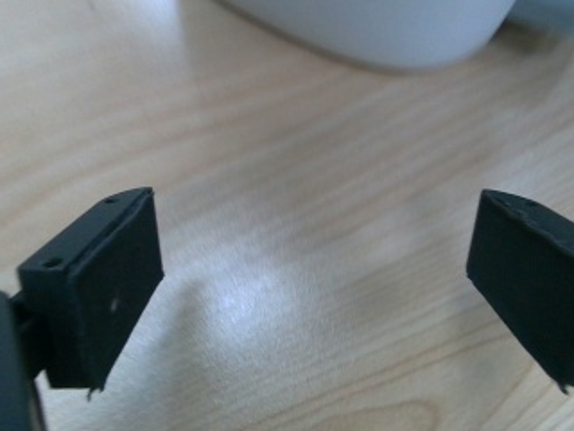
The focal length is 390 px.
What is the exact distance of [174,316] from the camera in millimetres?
120

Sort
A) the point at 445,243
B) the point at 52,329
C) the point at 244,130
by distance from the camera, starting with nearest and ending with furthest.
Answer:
1. the point at 52,329
2. the point at 445,243
3. the point at 244,130

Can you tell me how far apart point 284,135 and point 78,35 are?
10.8cm

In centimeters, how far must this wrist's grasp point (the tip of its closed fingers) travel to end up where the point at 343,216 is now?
2.6

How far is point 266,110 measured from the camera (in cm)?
15.7

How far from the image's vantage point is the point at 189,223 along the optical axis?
0.134 meters

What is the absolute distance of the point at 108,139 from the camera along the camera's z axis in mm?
150

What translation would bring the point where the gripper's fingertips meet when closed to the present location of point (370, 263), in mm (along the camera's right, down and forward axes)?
(17, 14, 17)

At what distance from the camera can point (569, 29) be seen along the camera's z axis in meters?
0.150

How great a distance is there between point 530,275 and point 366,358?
0.175 feet

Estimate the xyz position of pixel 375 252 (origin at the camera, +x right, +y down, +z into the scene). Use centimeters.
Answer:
(3.0, 1.2, 13.0)

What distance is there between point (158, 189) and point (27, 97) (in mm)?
73

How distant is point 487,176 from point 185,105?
120 mm

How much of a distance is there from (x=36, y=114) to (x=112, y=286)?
115 millimetres

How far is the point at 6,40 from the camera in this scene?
0.566 ft

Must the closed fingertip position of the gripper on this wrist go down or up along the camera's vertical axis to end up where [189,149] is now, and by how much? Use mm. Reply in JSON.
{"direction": "up", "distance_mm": 27}

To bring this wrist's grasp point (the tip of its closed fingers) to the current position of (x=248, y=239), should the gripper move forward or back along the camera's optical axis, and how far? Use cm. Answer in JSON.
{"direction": "forward", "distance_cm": 2.0}

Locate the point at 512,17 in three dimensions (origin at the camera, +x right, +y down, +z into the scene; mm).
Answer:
(92, -81, 156)

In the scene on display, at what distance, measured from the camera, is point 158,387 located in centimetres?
11.1

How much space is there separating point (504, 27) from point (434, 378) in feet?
0.539

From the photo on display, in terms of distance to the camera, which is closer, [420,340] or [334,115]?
[420,340]

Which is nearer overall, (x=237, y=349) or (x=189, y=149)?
(x=237, y=349)

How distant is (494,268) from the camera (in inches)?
3.63

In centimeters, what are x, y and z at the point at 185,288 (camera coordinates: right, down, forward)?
(-3.2, 2.3, 12.4)

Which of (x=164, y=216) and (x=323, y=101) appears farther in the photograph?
(x=323, y=101)

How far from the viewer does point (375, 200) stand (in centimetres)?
13.9

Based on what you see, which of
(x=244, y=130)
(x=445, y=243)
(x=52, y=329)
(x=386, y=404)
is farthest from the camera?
(x=244, y=130)
